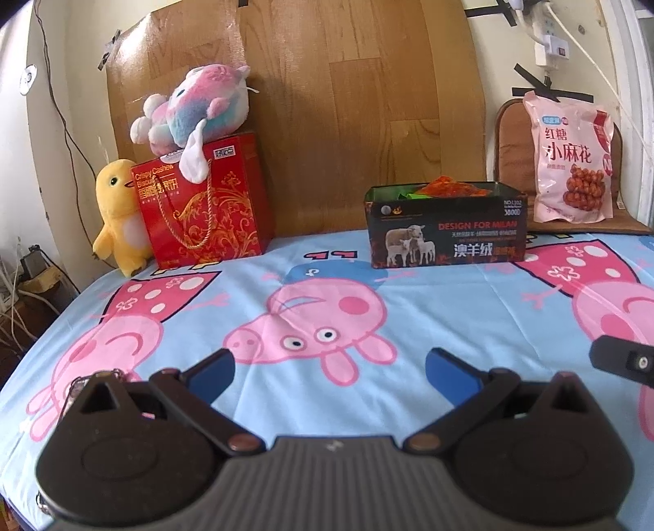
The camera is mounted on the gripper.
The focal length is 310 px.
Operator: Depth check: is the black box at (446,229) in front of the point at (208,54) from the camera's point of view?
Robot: yep
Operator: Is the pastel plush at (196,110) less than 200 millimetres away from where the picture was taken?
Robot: nope
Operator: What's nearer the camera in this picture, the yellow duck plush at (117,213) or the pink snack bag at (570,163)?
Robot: The pink snack bag sits closer.
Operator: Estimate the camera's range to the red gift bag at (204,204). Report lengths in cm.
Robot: Roughly 43.2 centimetres from the viewpoint.
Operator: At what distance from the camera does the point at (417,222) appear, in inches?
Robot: I'd say 13.0 inches.
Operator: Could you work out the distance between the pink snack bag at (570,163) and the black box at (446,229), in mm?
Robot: Just about 302 millimetres.
